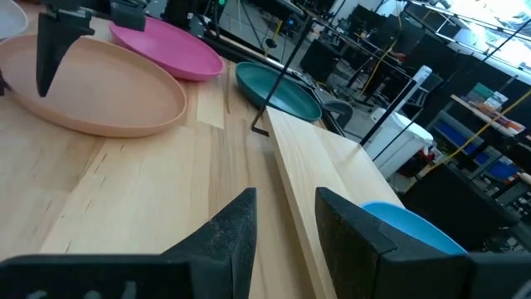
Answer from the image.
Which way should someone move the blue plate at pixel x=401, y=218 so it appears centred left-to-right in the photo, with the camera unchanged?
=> left
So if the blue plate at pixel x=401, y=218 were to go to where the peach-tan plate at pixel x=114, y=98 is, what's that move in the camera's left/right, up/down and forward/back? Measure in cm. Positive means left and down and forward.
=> (31.6, -13.1, 4.0)
